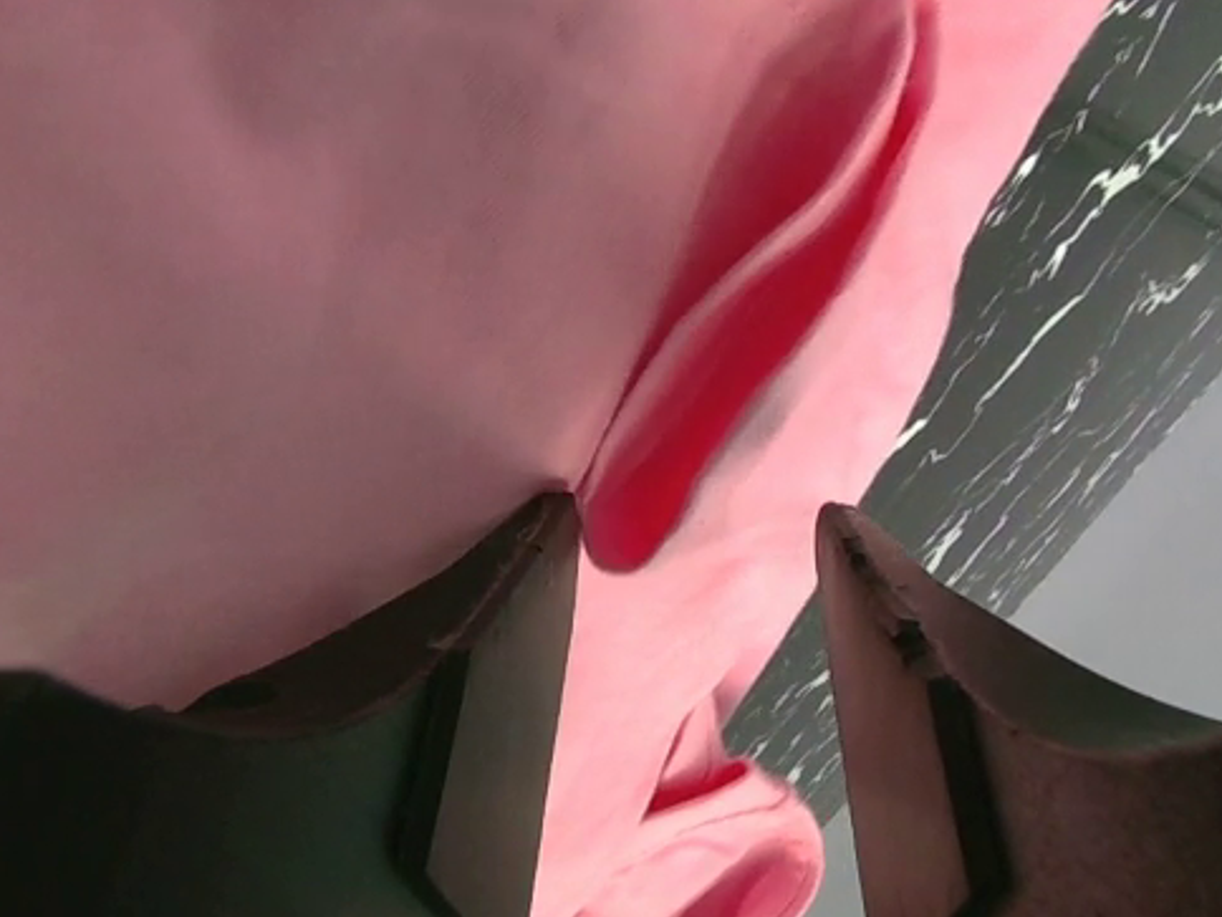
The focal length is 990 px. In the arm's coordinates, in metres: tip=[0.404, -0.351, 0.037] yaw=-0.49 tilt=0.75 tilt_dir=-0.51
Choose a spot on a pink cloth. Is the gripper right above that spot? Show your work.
Pink cloth: at (392, 162)
Going straight down, the gripper lands at: (677, 516)
Gap right in the image ~ -0.022 m
Gap up in the image ~ 0.067 m
Image right, in the arm's axes = (cos(yaw), sin(yaw)) = (cos(-0.49), sin(-0.49)) = (0.882, -0.471)
Image up, in the arm's axes = (-sin(yaw), cos(yaw)) = (0.471, 0.882)
Move = gap right * image right + gap up * image up = -0.022 * (0.882, -0.471) + 0.067 * (0.471, 0.882) = (0.012, 0.069) m
Goal = tip + move = (0.404, -0.351) + (0.012, 0.069) = (0.416, -0.282) m
Length of the move = sqrt(0.012**2 + 0.069**2) = 0.070 m
Lined up (within 0.02 m)? 0.070 >= 0.02, so no
